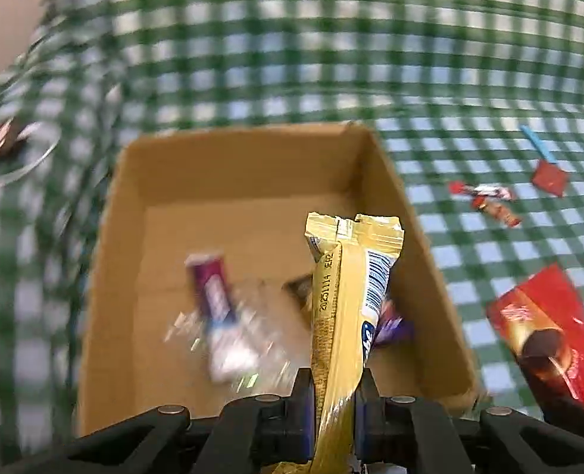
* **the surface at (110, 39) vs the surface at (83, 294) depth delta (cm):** 17.2
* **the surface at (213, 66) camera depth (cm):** 70.9
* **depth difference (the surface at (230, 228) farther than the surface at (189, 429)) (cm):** 43.5
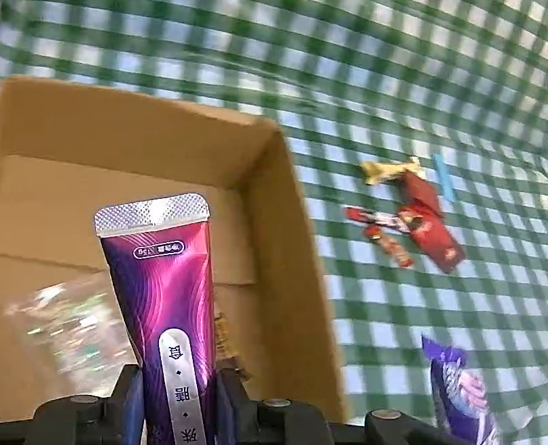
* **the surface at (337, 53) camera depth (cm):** 77.5
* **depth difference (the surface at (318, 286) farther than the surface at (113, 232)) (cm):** 23.7
